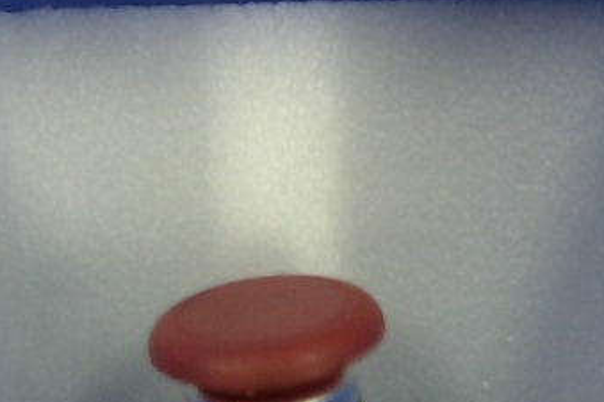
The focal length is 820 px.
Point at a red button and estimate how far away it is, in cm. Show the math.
Location: (257, 342)
Endpoints: (150, 347), (383, 333)
Size in the image = sqrt((383 - 150)^2 + (347 - 333)^2) = 233 px
Real size ≈ 4.0 cm
Distance from the camera = focal length * real size / size in the image = 820 * 4.0 / 233 = 14.1 cm
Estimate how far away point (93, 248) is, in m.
0.16
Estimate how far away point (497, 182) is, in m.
0.16
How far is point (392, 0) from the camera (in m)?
0.15
